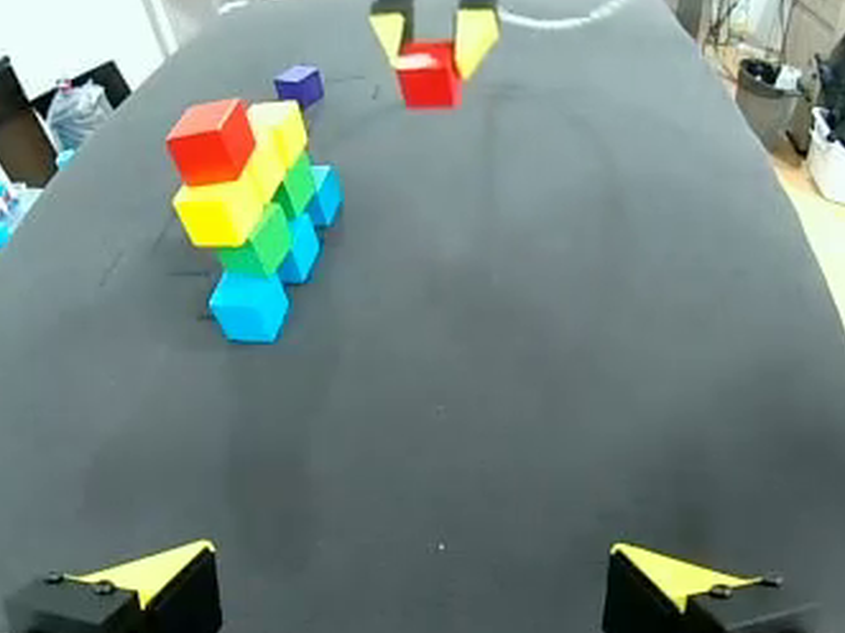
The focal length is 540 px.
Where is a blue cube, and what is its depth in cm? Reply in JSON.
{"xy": [246, 305], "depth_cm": 27.0}
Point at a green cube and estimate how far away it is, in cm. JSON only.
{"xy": [264, 248], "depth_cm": 26.7}
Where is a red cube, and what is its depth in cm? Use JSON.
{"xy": [213, 141], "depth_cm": 21.8}
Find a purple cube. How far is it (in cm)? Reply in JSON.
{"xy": [297, 82], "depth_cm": 42.6}
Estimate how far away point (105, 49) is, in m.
2.150
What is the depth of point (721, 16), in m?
1.903
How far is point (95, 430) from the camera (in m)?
0.272
